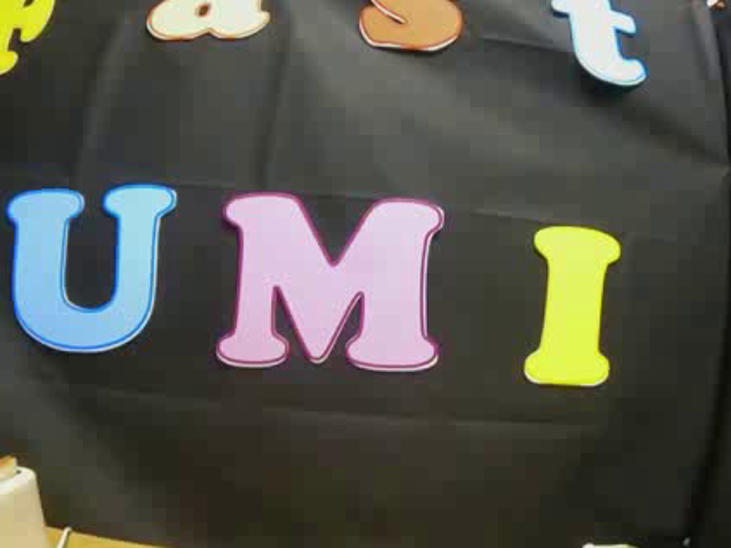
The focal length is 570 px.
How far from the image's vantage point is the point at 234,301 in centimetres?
87.9

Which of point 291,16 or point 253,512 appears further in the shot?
point 291,16

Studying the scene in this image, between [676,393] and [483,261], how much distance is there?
0.444 meters

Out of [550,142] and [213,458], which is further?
[550,142]

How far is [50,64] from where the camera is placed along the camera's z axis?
94.6cm

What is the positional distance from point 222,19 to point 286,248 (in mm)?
545

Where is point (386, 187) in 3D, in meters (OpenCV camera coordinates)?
(0.032, -0.163, 0.920)

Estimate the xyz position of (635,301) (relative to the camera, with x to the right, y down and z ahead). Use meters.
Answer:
(0.464, 0.046, 0.900)

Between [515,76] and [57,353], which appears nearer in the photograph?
[57,353]

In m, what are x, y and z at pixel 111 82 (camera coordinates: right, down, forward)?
(-0.480, -0.424, 0.939)

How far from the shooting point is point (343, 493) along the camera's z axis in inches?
32.88

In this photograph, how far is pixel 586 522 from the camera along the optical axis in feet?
2.742

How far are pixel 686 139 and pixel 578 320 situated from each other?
1.634ft

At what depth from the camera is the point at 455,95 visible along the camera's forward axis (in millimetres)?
955

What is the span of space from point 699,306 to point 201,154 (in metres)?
0.929

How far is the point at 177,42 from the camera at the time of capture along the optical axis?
955 millimetres

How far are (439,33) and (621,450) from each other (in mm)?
933

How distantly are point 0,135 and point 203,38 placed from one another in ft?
1.469

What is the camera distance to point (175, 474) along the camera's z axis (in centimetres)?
83.3

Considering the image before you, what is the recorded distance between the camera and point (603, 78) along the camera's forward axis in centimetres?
98.0

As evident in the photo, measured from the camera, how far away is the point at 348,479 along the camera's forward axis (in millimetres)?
839
